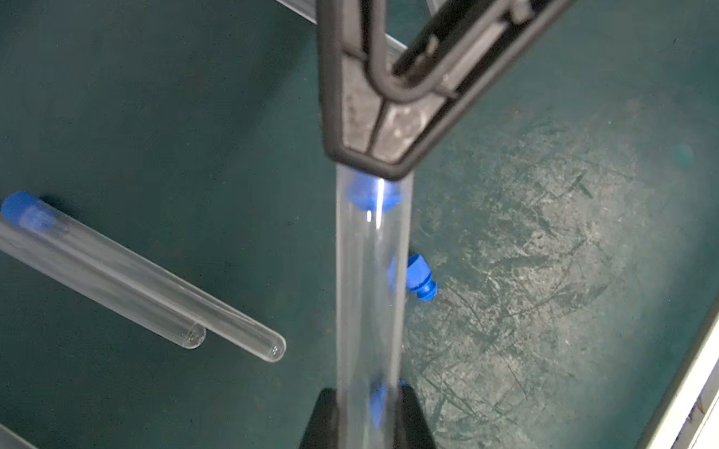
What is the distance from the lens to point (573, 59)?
193mm

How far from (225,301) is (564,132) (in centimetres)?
19.9

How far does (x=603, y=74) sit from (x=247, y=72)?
7.58 inches

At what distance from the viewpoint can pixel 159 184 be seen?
0.646ft

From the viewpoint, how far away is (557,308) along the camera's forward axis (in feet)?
0.637

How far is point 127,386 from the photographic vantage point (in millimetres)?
197

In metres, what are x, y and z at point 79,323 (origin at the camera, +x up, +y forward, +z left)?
(-0.049, 0.197, 0.147)

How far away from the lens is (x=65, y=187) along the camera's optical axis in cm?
19.8

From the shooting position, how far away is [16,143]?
198 millimetres

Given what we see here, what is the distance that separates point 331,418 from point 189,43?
0.196 metres

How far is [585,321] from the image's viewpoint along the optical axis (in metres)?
0.194

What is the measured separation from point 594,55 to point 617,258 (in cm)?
10.3

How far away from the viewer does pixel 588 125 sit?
0.193 m

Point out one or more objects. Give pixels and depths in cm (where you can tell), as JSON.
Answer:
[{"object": "green mat", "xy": [130, 116], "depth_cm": 19.7}, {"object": "clear test tube", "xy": [367, 297]}]

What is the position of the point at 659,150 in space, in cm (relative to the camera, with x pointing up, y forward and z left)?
(3.8, 19.2, -16.2)
